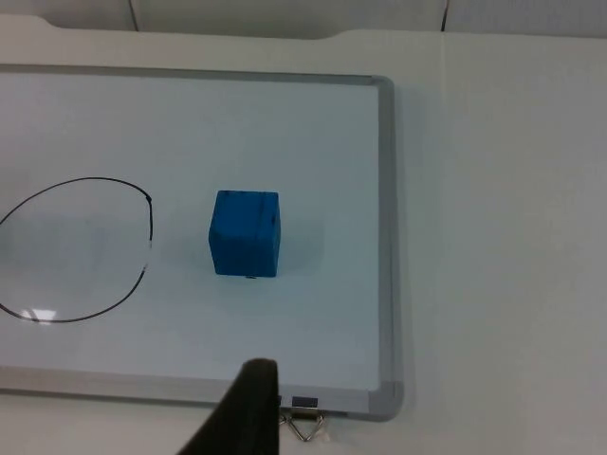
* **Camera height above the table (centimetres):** 38.7
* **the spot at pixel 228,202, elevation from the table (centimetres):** 6.0
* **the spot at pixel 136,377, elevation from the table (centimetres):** 0.0
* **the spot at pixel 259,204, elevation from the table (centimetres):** 5.9
